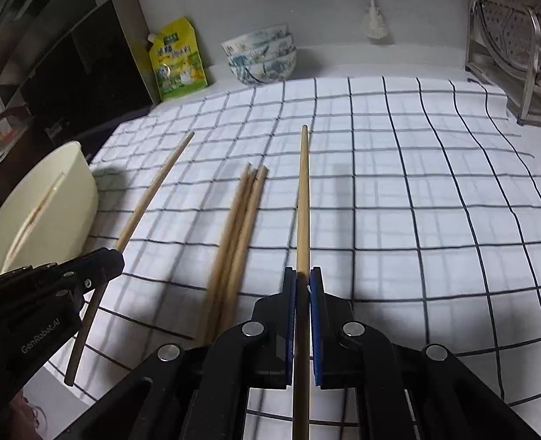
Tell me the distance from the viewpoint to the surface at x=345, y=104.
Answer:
0.309m.
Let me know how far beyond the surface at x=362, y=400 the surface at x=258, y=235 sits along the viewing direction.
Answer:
0.157m.
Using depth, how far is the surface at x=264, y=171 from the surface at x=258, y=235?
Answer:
0.078m.
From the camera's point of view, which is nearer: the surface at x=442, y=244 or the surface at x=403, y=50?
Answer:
The surface at x=442, y=244.
